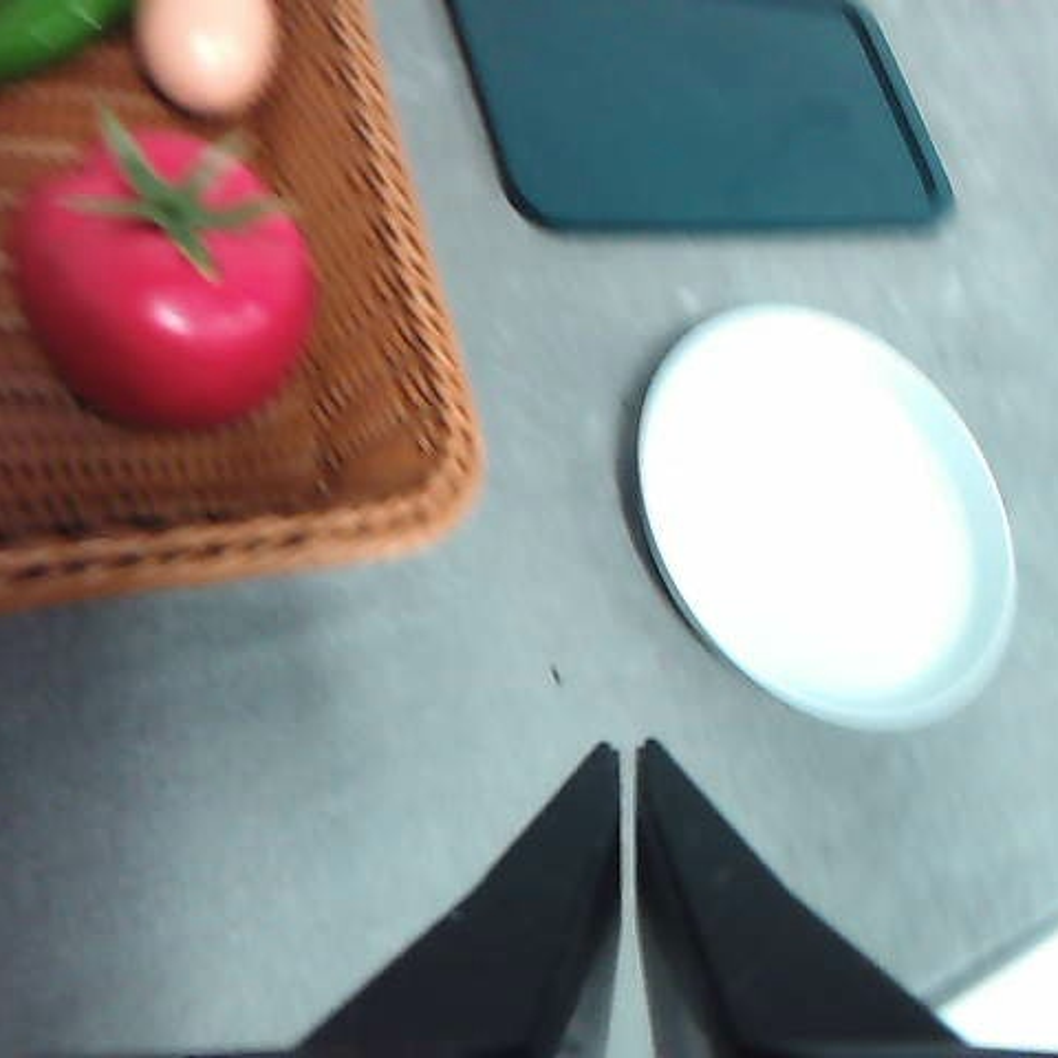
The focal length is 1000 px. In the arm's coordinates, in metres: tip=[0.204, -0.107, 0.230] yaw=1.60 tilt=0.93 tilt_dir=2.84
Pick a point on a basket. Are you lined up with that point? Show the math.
Basket: at (382, 441)
Where the gripper would land if it went straight down: (348, 955)
Gap right in the image: about -0.016 m (as if seen from straight overhead; perspective puts the point's pixel right of the landing spot)
Gap up in the image: about 0.145 m
Image right, in the arm's axes = (cos(yaw), sin(yaw)) = (cos(1.60), sin(1.60)) = (-0.029, 1.000)
Image up, in the arm's axes = (-sin(yaw), cos(yaw)) = (-1.000, -0.029)
Move = gap right * image right + gap up * image up = -0.016 * (-0.029, 1.000) + 0.145 * (-1.000, -0.029) = (-0.145, -0.020) m
Target = tip + move = (0.204, -0.107) + (-0.145, -0.020) = (0.059, -0.127) m
Distance to move = sqrt((-0.145)^2 + (-0.020)^2) = 0.146 m
Lined up (within 0.02 m)? 0.146 >= 0.02, so no
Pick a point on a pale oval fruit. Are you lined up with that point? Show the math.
Pale oval fruit: at (206, 45)
Where the gripper would land if it went straight down: (348, 955)
Gap right in the image: about -0.092 m
Gap up in the image: about 0.273 m
Image right, in the arm's axes = (cos(yaw), sin(yaw)) = (cos(1.60), sin(1.60)) = (-0.029, 1.000)
Image up, in the arm's axes = (-sin(yaw), cos(yaw)) = (-1.000, -0.029)
Move = gap right * image right + gap up * image up = -0.092 * (-0.029, 1.000) + 0.273 * (-1.000, -0.029) = (-0.270, -0.100) m
Target = tip + move = (0.204, -0.107) + (-0.270, -0.100) = (-0.066, -0.207) m
Distance to move = sqrt((-0.270)^2 + (-0.100)^2) = 0.288 m
Lined up (within 0.02 m)? 0.288 >= 0.02, so no
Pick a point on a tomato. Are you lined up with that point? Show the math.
Tomato: at (162, 274)
Where the gripper would land if it went straight down: (348, 955)
Gap right in the image: about -0.082 m
Gap up in the image: about 0.150 m
Image right, in the arm's axes = (cos(yaw), sin(yaw)) = (cos(1.60), sin(1.60)) = (-0.029, 1.000)
Image up, in the arm's axes = (-sin(yaw), cos(yaw)) = (-1.000, -0.029)
Move = gap right * image right + gap up * image up = -0.082 * (-0.029, 1.000) + 0.150 * (-1.000, -0.029) = (-0.148, -0.086) m
Target = tip + move = (0.204, -0.107) + (-0.148, -0.086) = (0.056, -0.193) m
Distance to move = sqrt((-0.148)^2 + (-0.086)^2) = 0.171 m
Lined up (within 0.02 m)? 0.171 >= 0.02, so no
